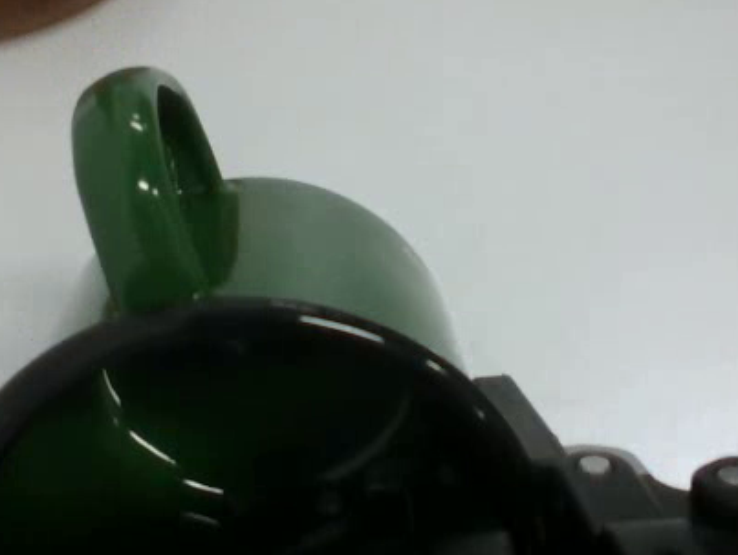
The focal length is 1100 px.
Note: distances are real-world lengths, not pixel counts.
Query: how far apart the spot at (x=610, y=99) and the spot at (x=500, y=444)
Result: Roughly 20.1 centimeters
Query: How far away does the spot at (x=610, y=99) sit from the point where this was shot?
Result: Roughly 33.2 centimeters
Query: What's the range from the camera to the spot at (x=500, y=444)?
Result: Roughly 15.3 centimeters
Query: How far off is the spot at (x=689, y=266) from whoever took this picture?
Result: Roughly 32.3 centimeters
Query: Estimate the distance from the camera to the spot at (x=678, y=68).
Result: Roughly 33.5 centimeters
